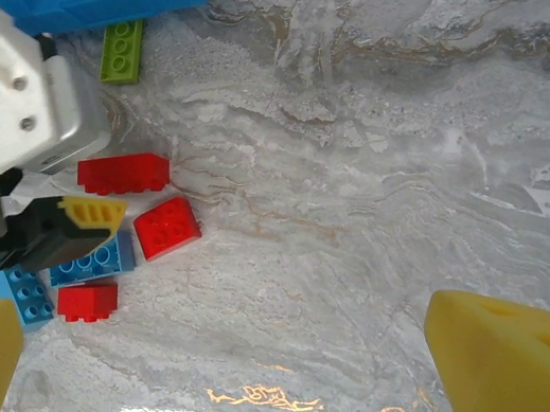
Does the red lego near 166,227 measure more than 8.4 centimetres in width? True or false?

false

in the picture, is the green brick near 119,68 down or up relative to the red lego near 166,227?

up

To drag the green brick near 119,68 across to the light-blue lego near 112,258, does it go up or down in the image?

down

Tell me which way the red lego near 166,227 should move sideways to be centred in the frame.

right

